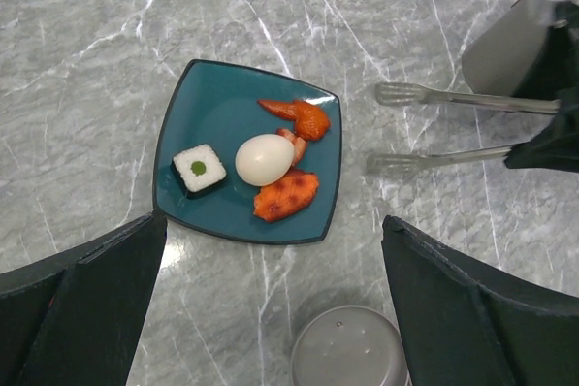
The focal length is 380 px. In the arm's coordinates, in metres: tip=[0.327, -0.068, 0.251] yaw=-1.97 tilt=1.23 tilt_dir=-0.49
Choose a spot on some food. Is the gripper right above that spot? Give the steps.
Food: pixel (279, 200)
Going straight down, the gripper lands at: (224, 274)
Error right in the image ≈ 0.047 m
Error up in the image ≈ 0.070 m
Image right, in the arm's axes = (cos(yaw), sin(yaw)) = (cos(-1.97), sin(-1.97)) = (-0.389, -0.921)
Image up, in the arm's axes = (-sin(yaw), cos(yaw)) = (0.921, -0.389)
Move = error right * image right + error up * image up = 0.047 * (-0.389, -0.921) + 0.070 * (0.921, -0.389) = (0.046, -0.071) m
Target = tip + move = (0.327, -0.068) + (0.046, -0.071) = (0.373, -0.139) m
Distance to move = sqrt(0.046^2 + (-0.071)^2) = 0.085 m
Lined up (within 0.02 m)? 0.085 >= 0.02, so no
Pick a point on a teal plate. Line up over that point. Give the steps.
Teal plate: pixel (214, 110)
Going straight down, the gripper lands at: (224, 274)
Error right in the image ≈ -0.022 m
Error up in the image ≈ 0.165 m
Image right, in the arm's axes = (cos(yaw), sin(yaw)) = (cos(-1.97), sin(-1.97)) = (-0.389, -0.921)
Image up, in the arm's axes = (-sin(yaw), cos(yaw)) = (0.921, -0.389)
Move = error right * image right + error up * image up = -0.022 * (-0.389, -0.921) + 0.165 * (0.921, -0.389) = (0.161, -0.044) m
Target = tip + move = (0.327, -0.068) + (0.161, -0.044) = (0.488, -0.112) m
Distance to move = sqrt(0.161^2 + (-0.044)^2) = 0.167 m
Lined up to begin with (within 0.02 m)? 0.167 >= 0.02, so no
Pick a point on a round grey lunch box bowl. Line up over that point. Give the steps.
Round grey lunch box bowl: pixel (348, 359)
Going straight down, the gripper lands at: (224, 274)
Error right in the image ≈ 0.123 m
Error up in the image ≈ -0.076 m
Image right, in the arm's axes = (cos(yaw), sin(yaw)) = (cos(-1.97), sin(-1.97)) = (-0.389, -0.921)
Image up, in the arm's axes = (-sin(yaw), cos(yaw)) = (0.921, -0.389)
Move = error right * image right + error up * image up = 0.123 * (-0.389, -0.921) + (-0.076) * (0.921, -0.389) = (-0.118, -0.084) m
Target = tip + move = (0.327, -0.068) + (-0.118, -0.084) = (0.209, -0.152) m
Distance to move = sqrt((-0.118)^2 + (-0.084)^2) = 0.145 m
Lined up to begin with (within 0.02 m)? 0.145 >= 0.02, so no
